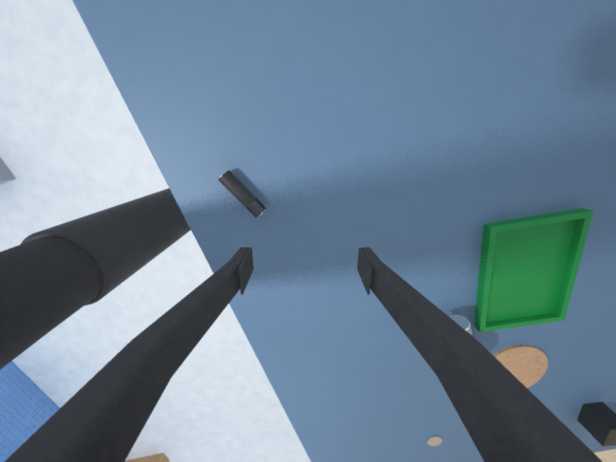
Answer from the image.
lateral/vertical alignment correction for the coin at x=435, y=441 20.8cm right and 37.6cm down.
To grab the battery at x=242, y=193, do I steer left or right? Left!
Need the left-right offset of the tray at x=529, y=269 wrt the fingertips. Something like 25.5cm right.
Which is closer to the hand's fingertips, the coaster at x=524, y=363 or point x=572, y=188? Point x=572, y=188, it's closer.
how far up or down should you move the gripper, in its own frame, to line up on the battery at x=242, y=193? 3.0cm up in the tool frame.
Ignoring left-right and up-down, how far ahead of the fingers along the approach axis is point x=547, y=11? Roughly 9.0cm ahead of the tips.
Fingertips to point x=396, y=192: how far? About 13.3cm.
How much more must the gripper move forward for its fingers to be level with the battery at x=242, y=193? Close to 7.7cm.
